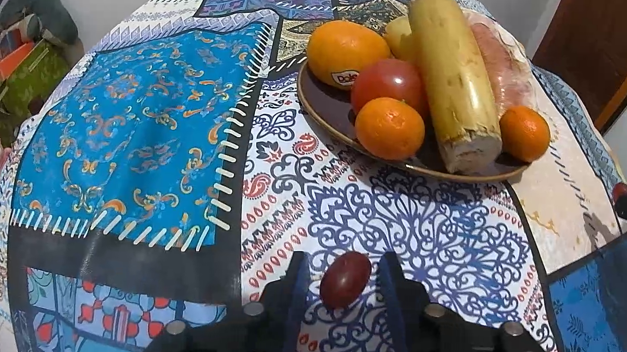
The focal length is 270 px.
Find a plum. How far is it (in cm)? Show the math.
Location: (344, 279)
Edge pixels: (327, 267), (362, 292)
Span in the image = √((362 − 327)² + (292 − 267)²) = 43 px
True span ≈ 1.9 cm
Depth = focal length × true span ÷ span in the image = 270 × 1.9 ÷ 43 = 11.9 cm
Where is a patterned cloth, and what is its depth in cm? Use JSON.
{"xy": [130, 121], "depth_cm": 13.8}
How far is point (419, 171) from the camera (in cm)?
13.1
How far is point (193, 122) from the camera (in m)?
0.161
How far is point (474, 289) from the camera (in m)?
0.121
